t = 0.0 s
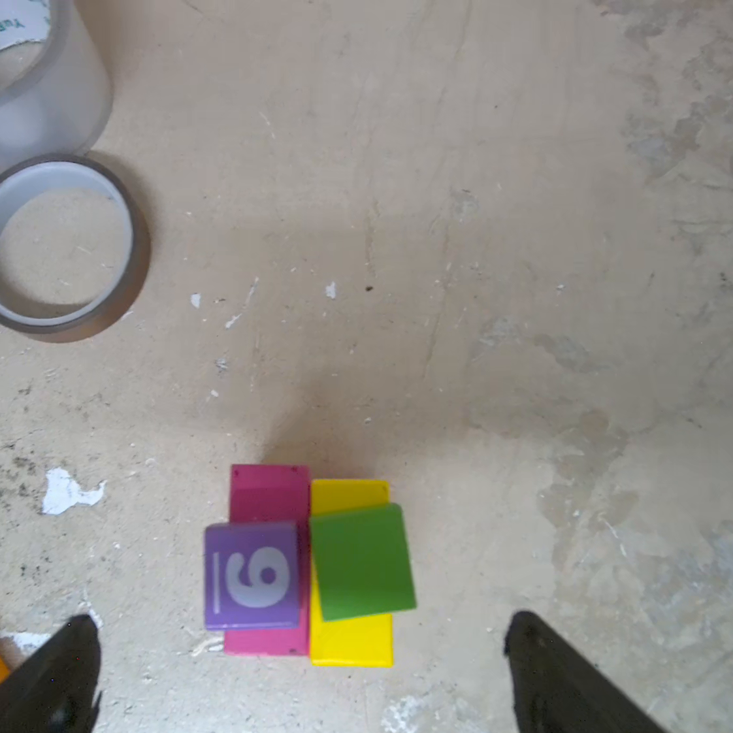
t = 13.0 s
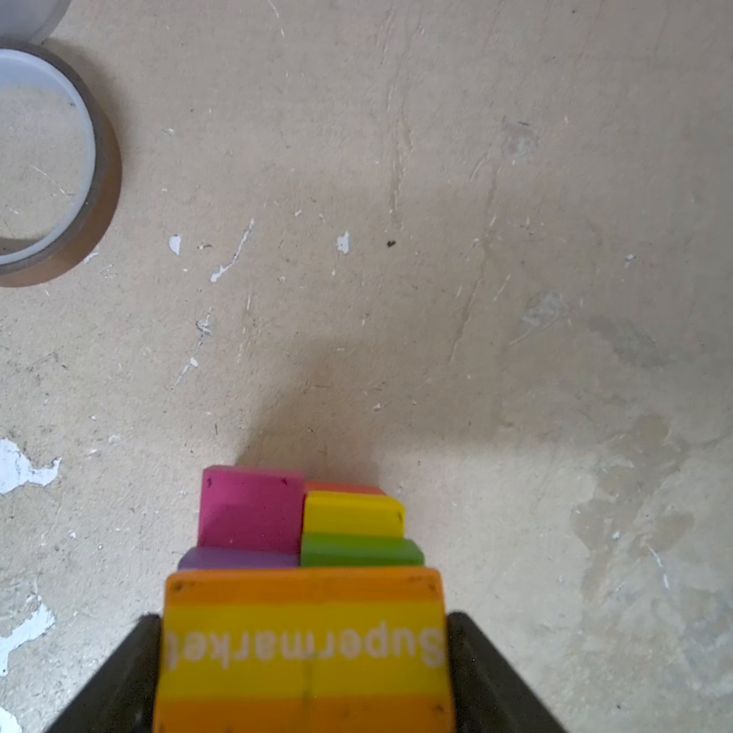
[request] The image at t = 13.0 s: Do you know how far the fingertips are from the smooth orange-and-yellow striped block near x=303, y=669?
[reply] 0.4 inches
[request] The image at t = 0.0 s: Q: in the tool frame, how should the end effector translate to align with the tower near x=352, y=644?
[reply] Right by 0.8 inches, down by 2.2 inches
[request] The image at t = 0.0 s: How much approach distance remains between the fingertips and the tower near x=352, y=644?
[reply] 1.5 inches
